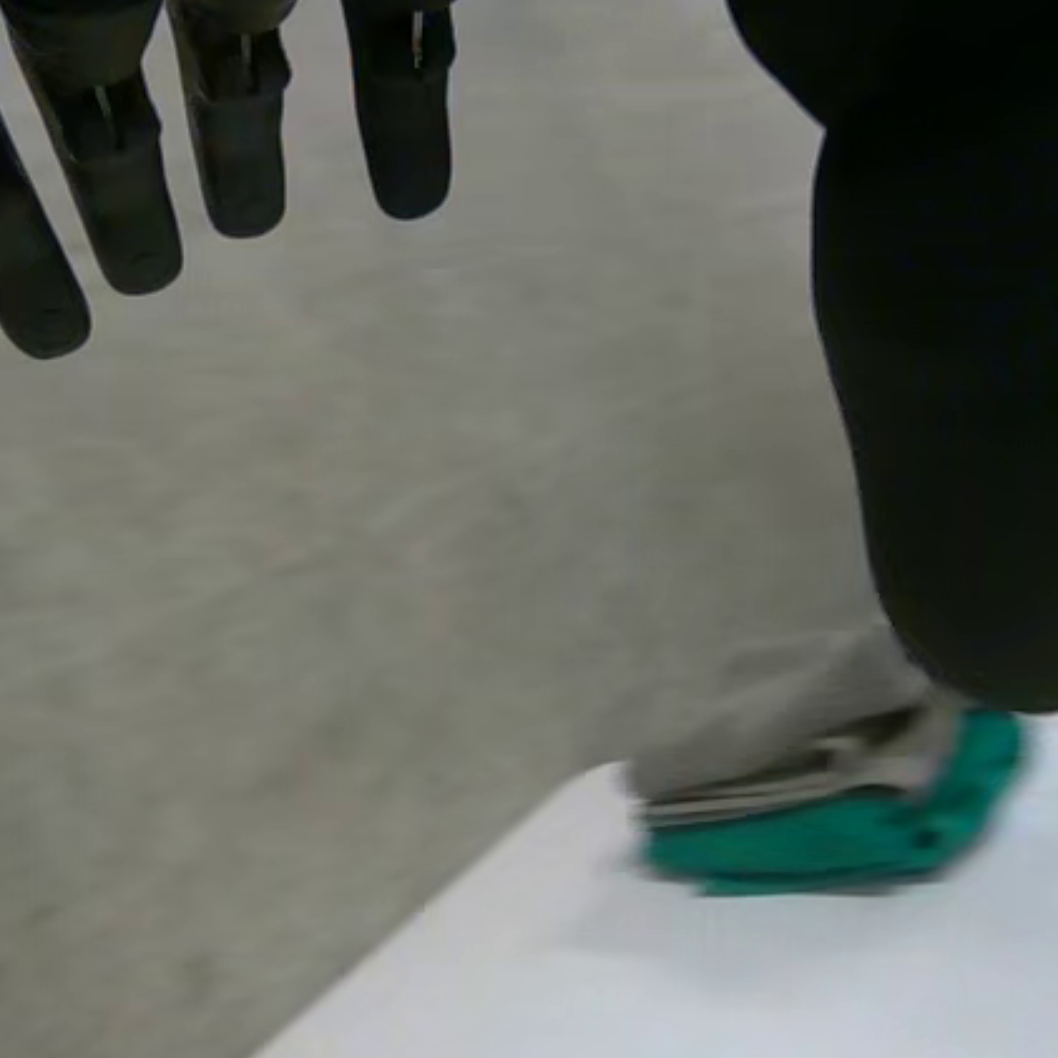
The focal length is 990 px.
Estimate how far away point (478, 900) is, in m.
0.777
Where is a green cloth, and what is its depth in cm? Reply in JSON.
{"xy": [868, 838], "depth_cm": 52.4}
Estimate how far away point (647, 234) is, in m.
1.301
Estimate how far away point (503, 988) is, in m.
0.624
